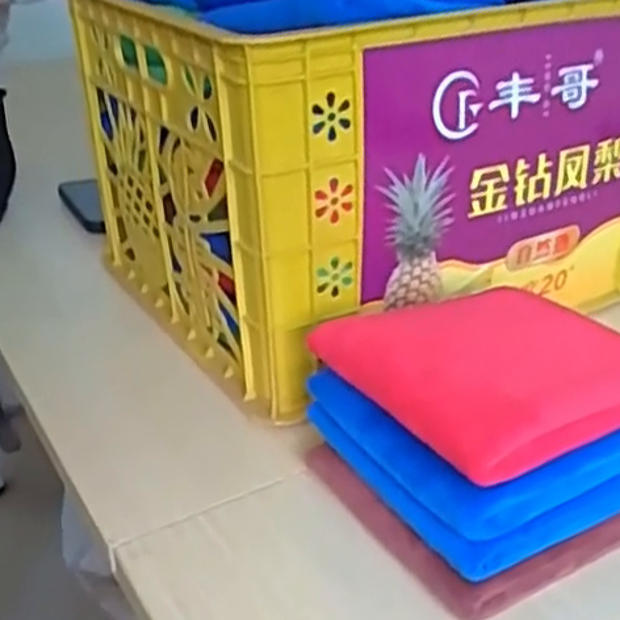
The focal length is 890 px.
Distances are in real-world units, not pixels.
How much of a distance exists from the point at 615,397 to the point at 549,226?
0.290 meters

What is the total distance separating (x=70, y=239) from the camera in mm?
1090

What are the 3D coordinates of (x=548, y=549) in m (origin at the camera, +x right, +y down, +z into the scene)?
(0.137, 0.138, 0.510)

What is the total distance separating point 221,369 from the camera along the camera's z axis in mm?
777

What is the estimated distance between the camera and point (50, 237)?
109.7 centimetres

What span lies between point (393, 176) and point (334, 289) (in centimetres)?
9.5

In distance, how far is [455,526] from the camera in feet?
1.579

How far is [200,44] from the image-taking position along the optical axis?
608 mm

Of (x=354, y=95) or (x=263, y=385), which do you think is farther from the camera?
(x=263, y=385)

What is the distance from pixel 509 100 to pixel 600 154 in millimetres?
130

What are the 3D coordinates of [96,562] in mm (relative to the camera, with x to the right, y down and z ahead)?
(-355, 422, 1546)

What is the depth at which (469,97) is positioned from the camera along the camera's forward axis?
0.660 m

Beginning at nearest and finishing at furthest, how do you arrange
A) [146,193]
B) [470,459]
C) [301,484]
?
[470,459] → [301,484] → [146,193]

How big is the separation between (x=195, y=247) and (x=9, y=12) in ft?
1.491

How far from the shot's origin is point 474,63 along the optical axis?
653 millimetres

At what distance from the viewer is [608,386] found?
1.649 feet

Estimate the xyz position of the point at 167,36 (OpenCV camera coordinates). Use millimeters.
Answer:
(-109, -210, 682)

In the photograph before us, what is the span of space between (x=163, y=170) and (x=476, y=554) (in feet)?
1.419

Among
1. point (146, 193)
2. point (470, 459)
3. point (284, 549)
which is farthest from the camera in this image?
point (146, 193)

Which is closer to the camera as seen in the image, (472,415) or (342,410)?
(472,415)

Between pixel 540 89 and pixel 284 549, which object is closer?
pixel 284 549

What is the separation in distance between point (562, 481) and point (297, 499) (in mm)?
180

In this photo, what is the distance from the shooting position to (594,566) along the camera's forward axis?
0.534 meters
